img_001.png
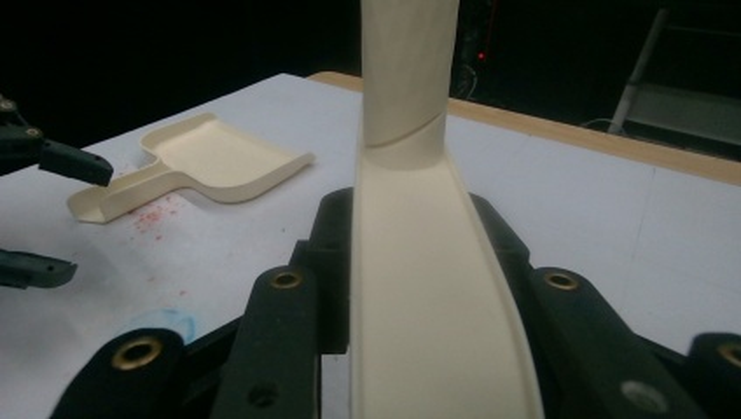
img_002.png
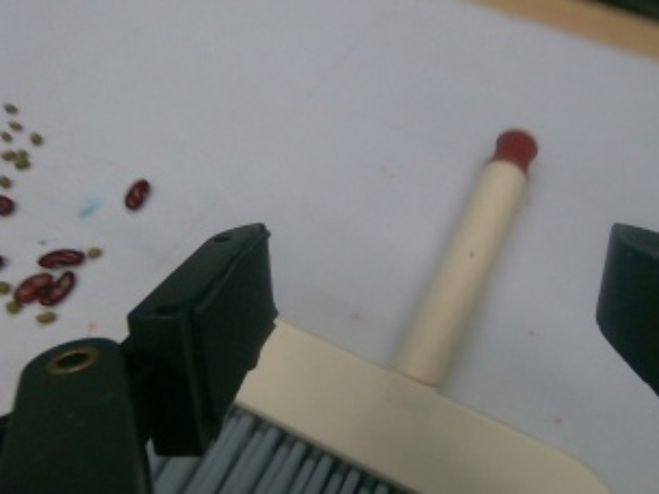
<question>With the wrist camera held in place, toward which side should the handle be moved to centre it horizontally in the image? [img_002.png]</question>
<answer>left</answer>
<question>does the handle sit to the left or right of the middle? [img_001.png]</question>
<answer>left</answer>
